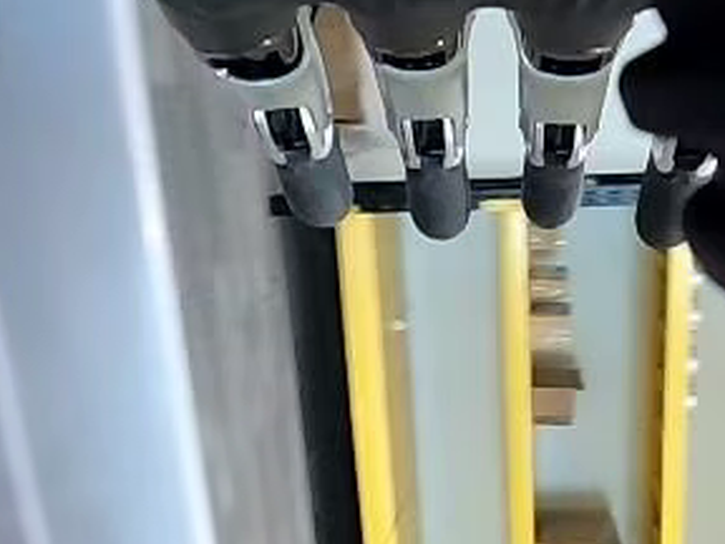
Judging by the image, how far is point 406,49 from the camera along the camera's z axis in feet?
0.440

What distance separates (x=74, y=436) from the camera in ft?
1.191

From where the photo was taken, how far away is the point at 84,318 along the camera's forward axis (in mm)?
358

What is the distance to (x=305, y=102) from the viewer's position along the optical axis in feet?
0.518

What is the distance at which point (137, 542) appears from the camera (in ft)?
1.206

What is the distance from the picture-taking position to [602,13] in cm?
10.2

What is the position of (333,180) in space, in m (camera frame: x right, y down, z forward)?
(-0.006, -0.020, 0.181)

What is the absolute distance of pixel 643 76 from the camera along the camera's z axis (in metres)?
0.066

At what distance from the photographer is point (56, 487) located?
1.179 feet

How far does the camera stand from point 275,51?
0.453 feet
